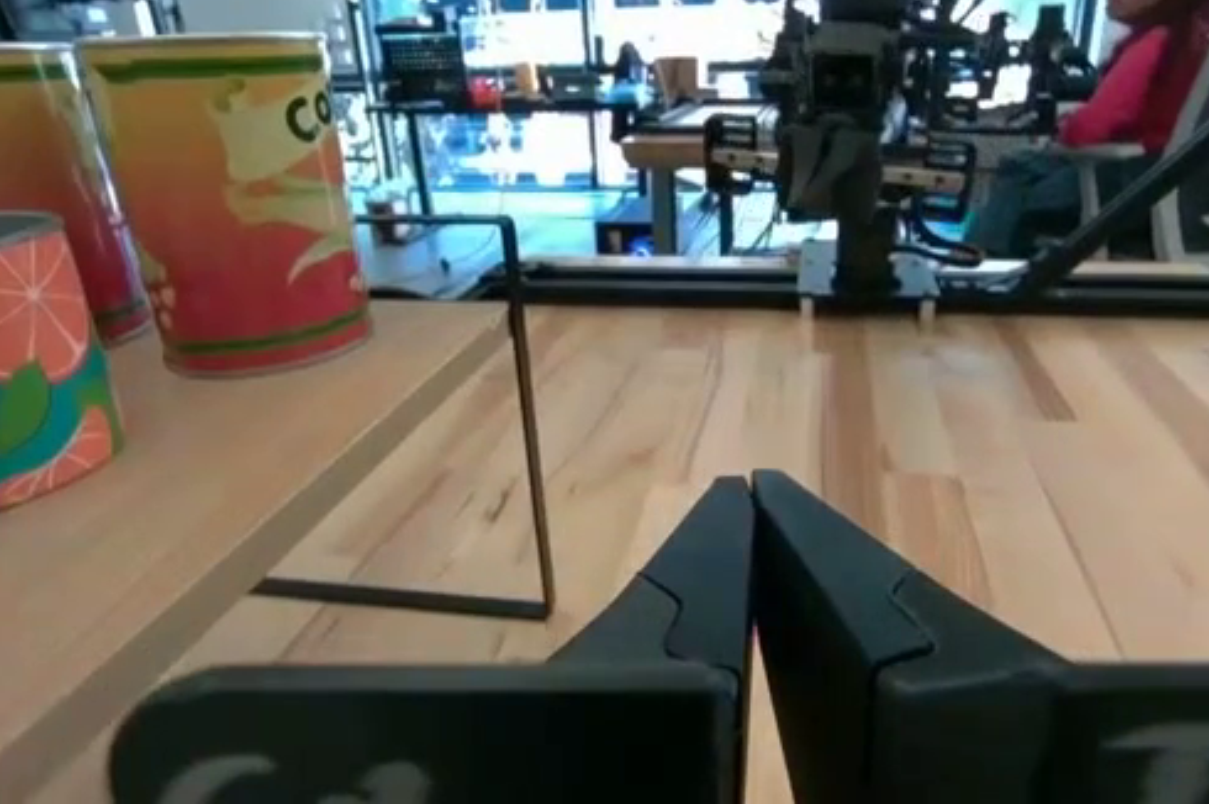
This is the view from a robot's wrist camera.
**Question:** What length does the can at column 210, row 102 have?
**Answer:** Looks like 3.8 in.

